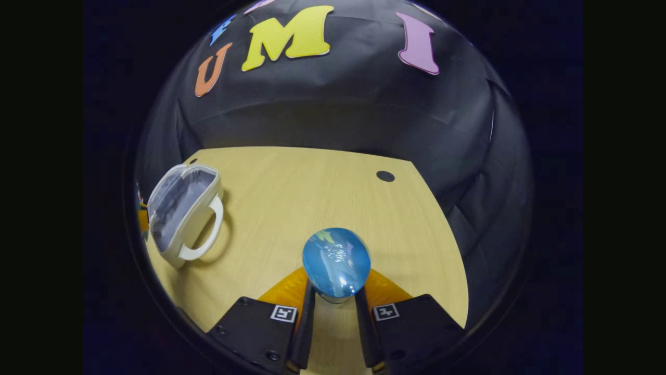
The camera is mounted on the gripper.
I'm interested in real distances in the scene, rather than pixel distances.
<question>Straight-line distance, the spot at <390, 190> to the spot at <444, 99>?</question>
<answer>46.3 centimetres</answer>
<question>Which of the spot at <429, 227> or the spot at <261, 170> is the shorter distance from the camera?</question>
<answer>the spot at <429, 227></answer>
<question>How far does the camera sit from the spot at <264, 264>?</question>
<answer>25.1 centimetres</answer>
<question>Guess how far the spot at <304, 202> is from the lens.</question>
<answer>37.8 centimetres</answer>
